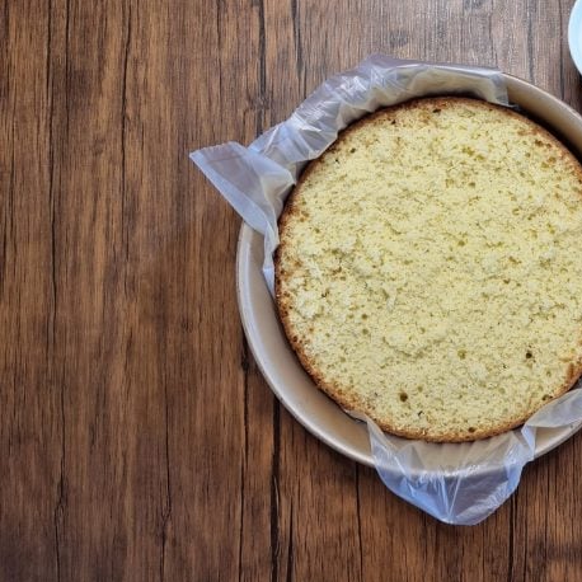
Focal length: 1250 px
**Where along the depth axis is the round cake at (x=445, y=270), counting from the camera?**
83.6 centimeters

